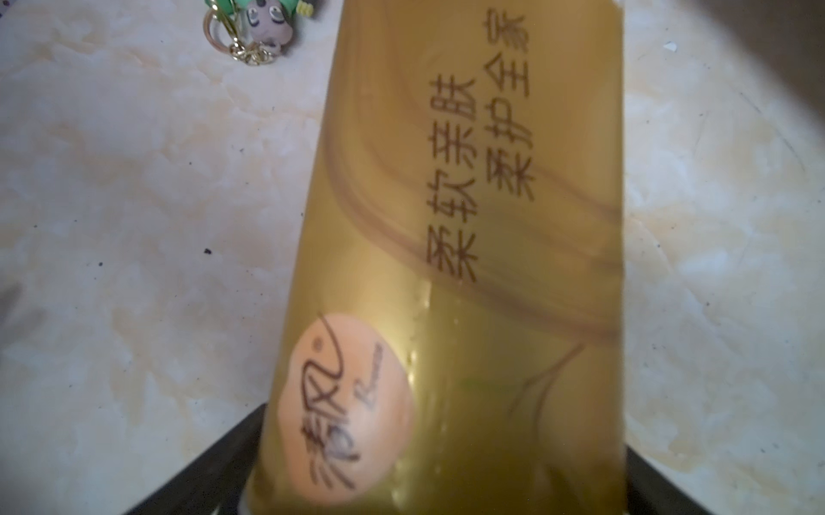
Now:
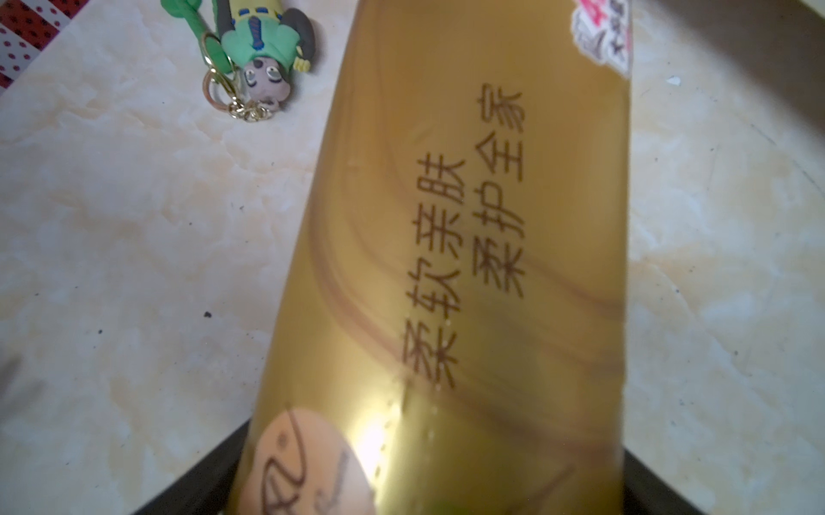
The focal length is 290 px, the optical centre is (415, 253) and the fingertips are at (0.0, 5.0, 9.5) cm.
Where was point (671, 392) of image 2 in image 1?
[646, 337]
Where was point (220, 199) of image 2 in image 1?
[220, 141]
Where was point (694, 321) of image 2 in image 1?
[672, 274]
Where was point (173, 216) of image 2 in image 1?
[173, 155]
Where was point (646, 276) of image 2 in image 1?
[631, 230]
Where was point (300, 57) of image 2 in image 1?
[304, 1]
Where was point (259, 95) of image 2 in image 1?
[261, 36]
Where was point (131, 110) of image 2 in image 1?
[128, 48]
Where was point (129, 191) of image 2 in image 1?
[128, 129]
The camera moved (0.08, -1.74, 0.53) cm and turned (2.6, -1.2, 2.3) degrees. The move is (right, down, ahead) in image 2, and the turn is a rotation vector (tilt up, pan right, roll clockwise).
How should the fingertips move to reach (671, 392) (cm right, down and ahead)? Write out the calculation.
Match in image 1: (646, 337)
Lens distortion: small
Corrected for the turn = (646, 337) rotated by (-2.6, 1.2, -2.3) degrees = (663, 343)
Disparity in y = 343 − 392 = -49 px
Pixels from centre = 343 − 253 = 90 px
Depth = (focal length × move down − pixels from centre × move ahead) ÷ disparity = (290 × (-1.74) − 90 × 0.53) ÷ (-49) = (-504.6 − 47.7) ÷ (-49) = -552.3 ÷ (-49) = 11.3 cm
Right of the camera ≈ 10.0 cm
Down from the camera ≈ 5.1 cm
Offset = (right, down, depth) − fingertips = (10.0, 5.1, 11.3) − (0.0, 5.0, 9.5) = (10.0, 0.1, 1.8) cm
Between the fingers? no
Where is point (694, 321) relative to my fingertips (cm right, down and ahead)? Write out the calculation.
Match in image 1: (672, 274)
Lens distortion: small
Corrected for the turn = (672, 274) rotated by (-2.6, 1.2, -2.3) degrees = (685, 277)
Disparity in y = 277 − 321 = -44 px
Pixels from centre = 277 − 253 = 24 px
Depth = (focal length × move down − pixels from centre × move ahead) ÷ disparity = (290 × (-1.74) − 24 × 0.53) ÷ (-44) = (-504.6 − 12.72) ÷ (-44) = -517.32 ÷ (-44) = 11.8 cm
Right of the camera ≈ 11.4 cm
Down from the camera ≈ 2.6 cm
Offset = (right, down, depth) − fingertips = (11.4, 2.6, 11.8) − (0.0, 5.0, 9.5) = (11.4, -2.4, 2.3) cm
Between the fingers? no
